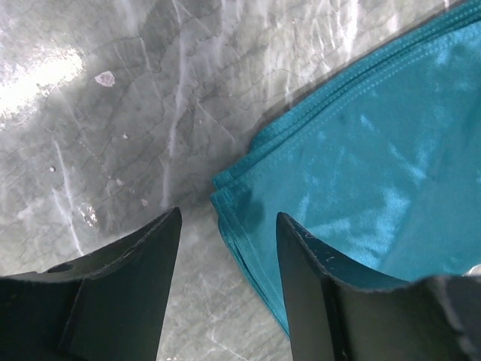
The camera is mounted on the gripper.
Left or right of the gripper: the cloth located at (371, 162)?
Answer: right
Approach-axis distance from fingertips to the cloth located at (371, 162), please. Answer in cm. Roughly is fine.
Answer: 5
